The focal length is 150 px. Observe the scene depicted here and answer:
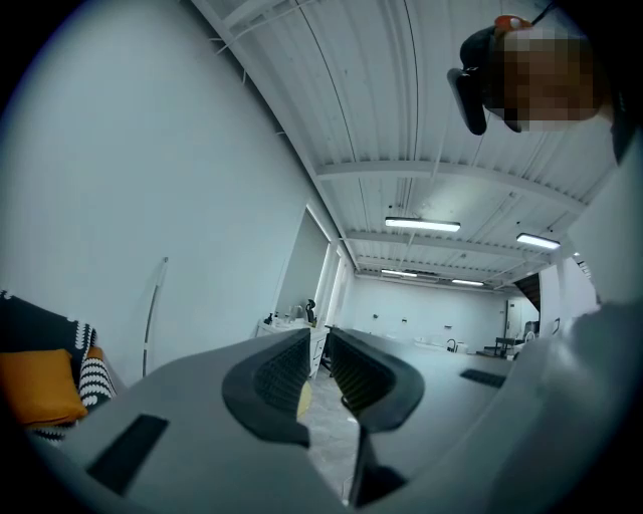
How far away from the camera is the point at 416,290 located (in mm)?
4723

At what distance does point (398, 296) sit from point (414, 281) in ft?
2.517

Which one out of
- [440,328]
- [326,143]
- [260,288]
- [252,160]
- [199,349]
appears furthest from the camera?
[440,328]

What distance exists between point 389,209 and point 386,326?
158.91 inches

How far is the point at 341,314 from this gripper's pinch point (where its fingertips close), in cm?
493.5

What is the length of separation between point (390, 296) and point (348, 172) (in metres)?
4.527

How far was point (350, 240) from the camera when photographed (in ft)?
12.484

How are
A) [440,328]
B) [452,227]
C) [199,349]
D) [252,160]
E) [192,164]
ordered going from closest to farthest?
[192,164], [199,349], [252,160], [452,227], [440,328]

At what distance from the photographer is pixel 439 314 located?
4.252 metres

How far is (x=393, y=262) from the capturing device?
4.573 meters

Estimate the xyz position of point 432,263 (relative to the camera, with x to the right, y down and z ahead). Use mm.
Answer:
(3508, 215, 4153)

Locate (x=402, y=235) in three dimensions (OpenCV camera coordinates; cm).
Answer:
(182.2, -48.1, 315.1)

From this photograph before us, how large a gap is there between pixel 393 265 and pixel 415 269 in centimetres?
75.8

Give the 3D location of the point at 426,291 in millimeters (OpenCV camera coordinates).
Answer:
(3672, 1223, 4604)

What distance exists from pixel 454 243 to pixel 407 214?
4.878 ft

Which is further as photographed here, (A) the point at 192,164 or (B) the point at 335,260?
(B) the point at 335,260

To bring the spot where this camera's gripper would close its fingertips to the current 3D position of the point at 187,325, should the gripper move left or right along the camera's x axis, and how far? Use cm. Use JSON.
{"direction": "left", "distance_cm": 92.2}

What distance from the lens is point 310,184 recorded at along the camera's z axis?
219.4cm

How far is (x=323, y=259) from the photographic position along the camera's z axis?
11.064 feet

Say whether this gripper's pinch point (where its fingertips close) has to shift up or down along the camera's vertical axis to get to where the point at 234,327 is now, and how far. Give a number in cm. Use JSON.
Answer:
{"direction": "down", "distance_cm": 58.0}

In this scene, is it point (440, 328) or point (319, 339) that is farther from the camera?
point (440, 328)

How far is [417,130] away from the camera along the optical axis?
3.725 ft

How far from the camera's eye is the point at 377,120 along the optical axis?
1192 mm

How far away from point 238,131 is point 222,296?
1.382 metres

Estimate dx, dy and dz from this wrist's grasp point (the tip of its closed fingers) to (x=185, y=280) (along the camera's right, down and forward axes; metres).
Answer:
(-0.890, 0.102, 0.673)

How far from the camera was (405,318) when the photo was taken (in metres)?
4.561

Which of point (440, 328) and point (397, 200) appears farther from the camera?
point (440, 328)
